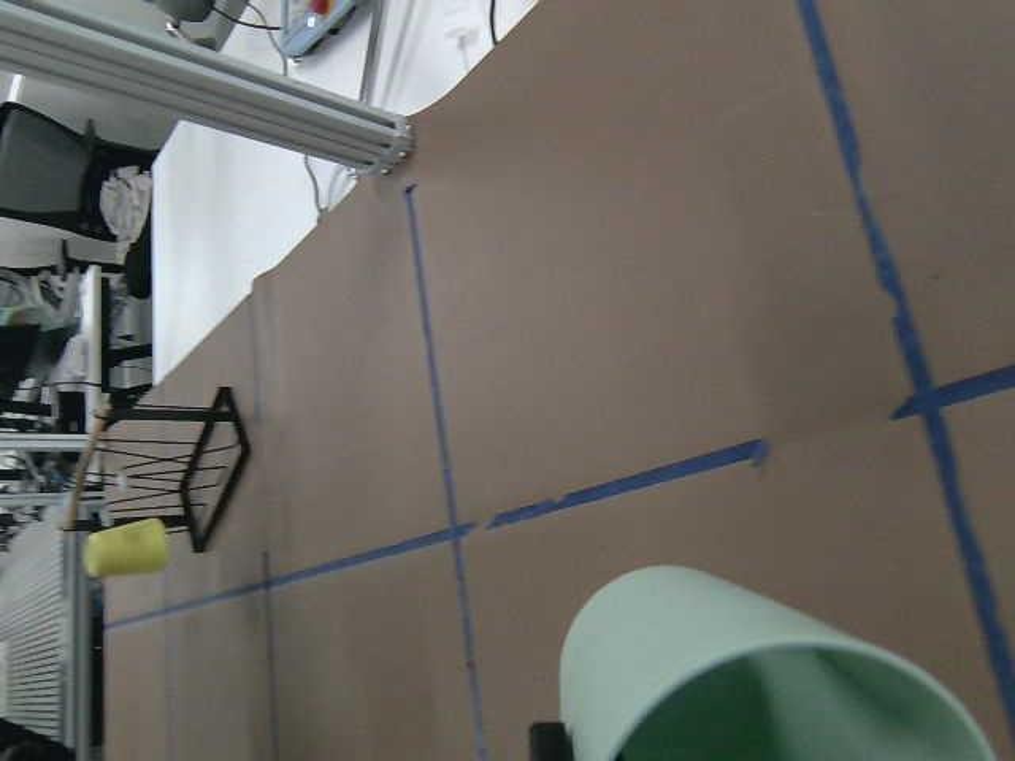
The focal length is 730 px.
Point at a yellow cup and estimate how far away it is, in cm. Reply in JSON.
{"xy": [132, 547], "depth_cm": 97.5}
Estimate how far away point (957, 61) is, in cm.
36.1
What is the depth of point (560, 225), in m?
0.564
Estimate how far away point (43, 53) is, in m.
0.538
